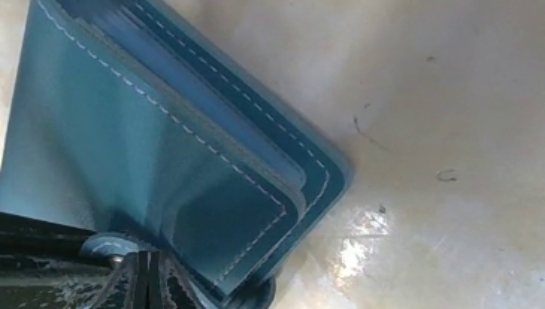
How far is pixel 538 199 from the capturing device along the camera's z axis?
113 mm

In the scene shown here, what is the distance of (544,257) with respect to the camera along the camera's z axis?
4.65 inches

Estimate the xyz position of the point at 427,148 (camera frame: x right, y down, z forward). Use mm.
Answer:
(27, -1, 120)

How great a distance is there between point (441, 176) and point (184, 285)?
0.050 m

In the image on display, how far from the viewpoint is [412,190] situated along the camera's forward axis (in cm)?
12.5

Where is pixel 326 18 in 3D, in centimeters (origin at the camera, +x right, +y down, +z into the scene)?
(0.9, -2.4, 11.7)

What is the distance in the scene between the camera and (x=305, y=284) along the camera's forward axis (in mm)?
154

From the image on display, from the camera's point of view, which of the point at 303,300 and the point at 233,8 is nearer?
the point at 233,8

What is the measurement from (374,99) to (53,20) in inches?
2.57

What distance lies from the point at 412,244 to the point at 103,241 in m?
0.069

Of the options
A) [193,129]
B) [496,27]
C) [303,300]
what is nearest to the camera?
[496,27]

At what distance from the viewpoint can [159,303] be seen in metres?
0.106

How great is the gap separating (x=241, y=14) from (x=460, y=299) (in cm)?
7.0

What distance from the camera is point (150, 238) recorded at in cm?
14.4

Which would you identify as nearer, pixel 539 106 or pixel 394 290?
pixel 539 106

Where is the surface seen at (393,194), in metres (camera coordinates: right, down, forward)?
(0.022, 0.008, 0.128)

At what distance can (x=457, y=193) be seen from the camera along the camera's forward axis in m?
0.121

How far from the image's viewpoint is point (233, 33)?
0.129 metres

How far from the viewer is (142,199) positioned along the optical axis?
14.0 centimetres

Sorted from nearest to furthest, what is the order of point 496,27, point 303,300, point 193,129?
point 496,27 → point 193,129 → point 303,300

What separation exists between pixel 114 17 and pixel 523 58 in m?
0.079
